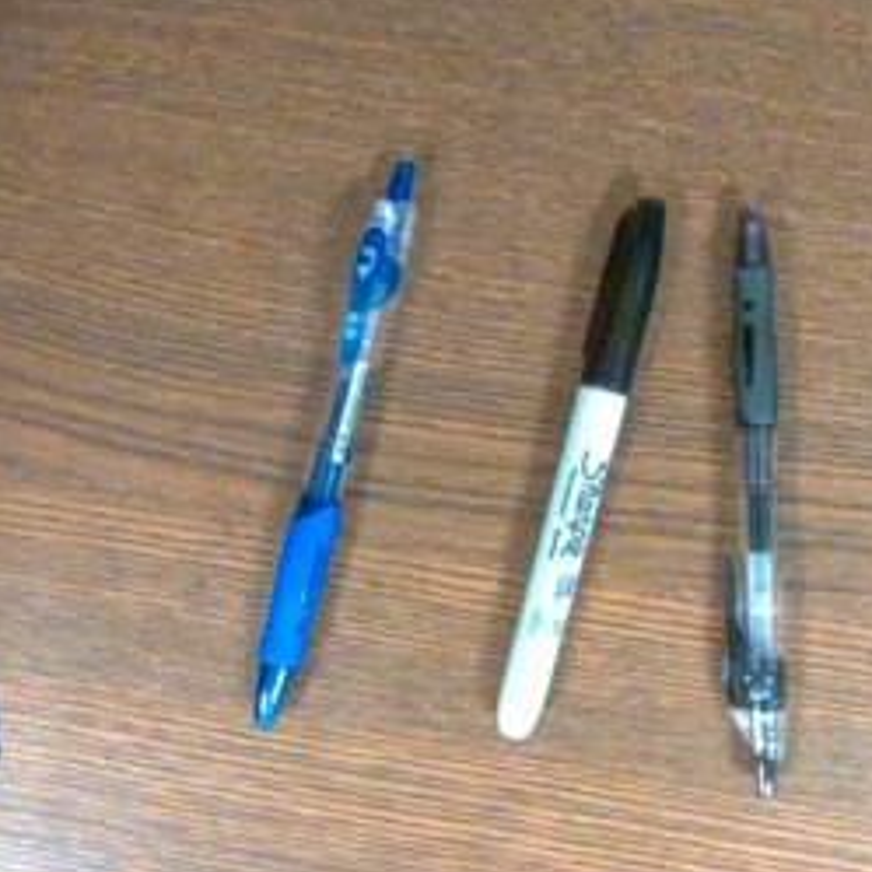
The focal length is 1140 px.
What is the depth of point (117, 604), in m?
0.284
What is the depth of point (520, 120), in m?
0.303
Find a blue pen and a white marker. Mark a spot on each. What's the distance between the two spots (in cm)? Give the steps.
Blue pen: at (379, 271), depth ≈ 28.5 cm
White marker: at (635, 253), depth ≈ 28.8 cm
Gap in the image plane ≈ 6.4 cm
Depth gap = 28.8 − 28.5 = 0.3 cm
Straight-line distance = √(gap in the image plane² + depth gap²) = √(6.4² + 0.3²) = 6.4 cm
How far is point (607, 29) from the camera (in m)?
0.307
